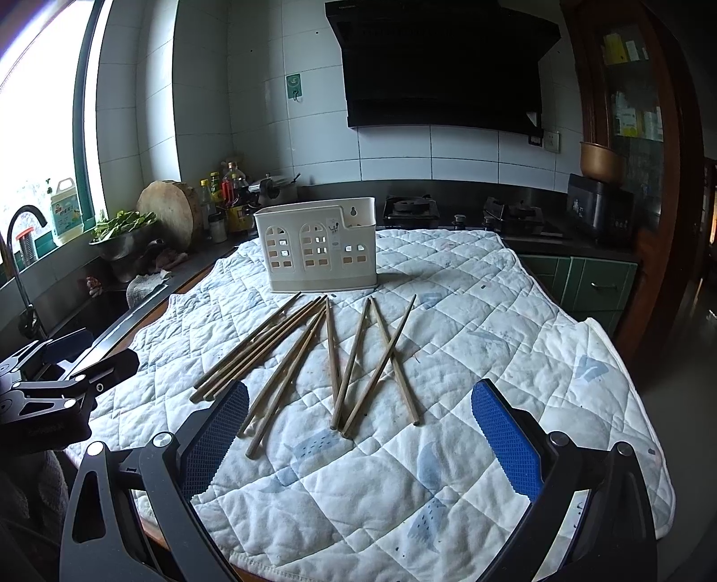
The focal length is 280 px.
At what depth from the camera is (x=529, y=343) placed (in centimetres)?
30.0

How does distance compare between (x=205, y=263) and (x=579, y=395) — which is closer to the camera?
(x=579, y=395)

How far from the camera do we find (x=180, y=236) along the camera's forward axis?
0.805m

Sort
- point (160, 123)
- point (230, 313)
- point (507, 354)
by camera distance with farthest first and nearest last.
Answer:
point (160, 123) > point (230, 313) > point (507, 354)

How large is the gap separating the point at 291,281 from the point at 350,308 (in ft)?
0.401

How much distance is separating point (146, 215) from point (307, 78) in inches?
36.44

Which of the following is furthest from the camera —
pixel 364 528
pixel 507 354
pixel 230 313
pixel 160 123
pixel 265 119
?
pixel 265 119

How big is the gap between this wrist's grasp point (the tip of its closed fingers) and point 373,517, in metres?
0.117

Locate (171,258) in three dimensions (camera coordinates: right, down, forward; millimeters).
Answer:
(-622, -155, 767)

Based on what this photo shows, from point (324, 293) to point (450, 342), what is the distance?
0.227 m

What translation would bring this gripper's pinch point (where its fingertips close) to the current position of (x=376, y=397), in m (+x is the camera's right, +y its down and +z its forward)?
(0.017, 0.054, 0.130)

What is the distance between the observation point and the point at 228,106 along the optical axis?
1.021 m

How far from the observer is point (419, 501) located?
16.1 centimetres

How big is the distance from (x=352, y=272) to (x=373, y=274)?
37mm

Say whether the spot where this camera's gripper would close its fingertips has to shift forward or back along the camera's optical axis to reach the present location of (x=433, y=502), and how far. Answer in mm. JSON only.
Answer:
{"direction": "forward", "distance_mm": 30}

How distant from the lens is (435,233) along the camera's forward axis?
70.3 cm

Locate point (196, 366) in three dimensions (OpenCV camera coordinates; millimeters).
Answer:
(-209, 80, 309)

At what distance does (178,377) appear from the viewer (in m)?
0.291

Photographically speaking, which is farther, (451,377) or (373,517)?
(451,377)

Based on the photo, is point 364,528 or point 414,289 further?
point 414,289

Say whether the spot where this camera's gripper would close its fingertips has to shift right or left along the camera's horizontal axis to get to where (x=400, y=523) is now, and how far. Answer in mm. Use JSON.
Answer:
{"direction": "right", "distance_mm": 29}

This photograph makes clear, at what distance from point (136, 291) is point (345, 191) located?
0.965 meters

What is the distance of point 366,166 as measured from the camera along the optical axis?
1.157m

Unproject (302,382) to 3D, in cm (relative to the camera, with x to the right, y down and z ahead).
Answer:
(-5.8, 8.2, 28.2)

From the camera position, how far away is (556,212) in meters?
1.059

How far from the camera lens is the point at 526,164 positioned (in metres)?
1.008

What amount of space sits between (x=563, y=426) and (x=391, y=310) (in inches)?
10.85
